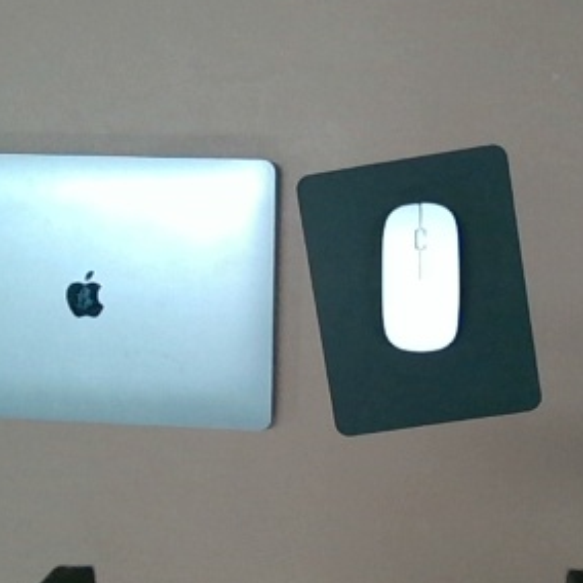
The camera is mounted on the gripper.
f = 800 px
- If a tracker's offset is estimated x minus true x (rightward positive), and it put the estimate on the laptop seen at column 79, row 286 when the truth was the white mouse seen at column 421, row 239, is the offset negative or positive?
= negative
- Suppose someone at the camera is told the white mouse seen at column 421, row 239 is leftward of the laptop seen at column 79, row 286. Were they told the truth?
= no
